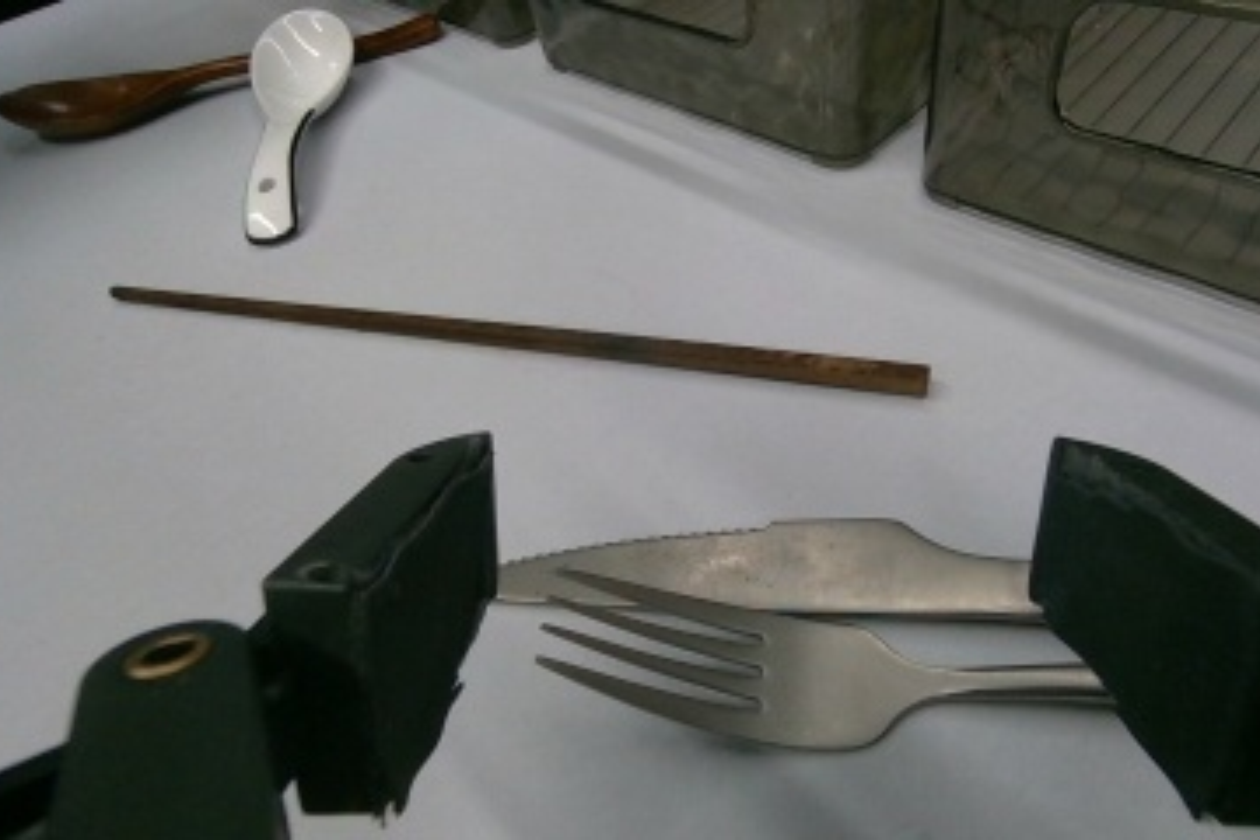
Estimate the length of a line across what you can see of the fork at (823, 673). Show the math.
Actual span ≈ 2.2 cm
Endpoints: (809, 748), (833, 624)
Span in pixels = √((833 − 809)² + (748 − 624)²) = 126 px
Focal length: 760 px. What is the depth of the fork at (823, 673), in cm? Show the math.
Distance from the camera = focal length × actual span ÷ span in pixels = 760 × 2.2 ÷ 126 = 13.3 cm
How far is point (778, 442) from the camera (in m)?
0.169
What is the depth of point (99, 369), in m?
0.223
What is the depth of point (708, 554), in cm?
15.3
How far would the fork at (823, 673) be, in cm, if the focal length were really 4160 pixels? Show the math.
Distance from the camera = focal length × actual span ÷ span in pixels = 4160 × 2.2 ÷ 126 = 72.6 cm
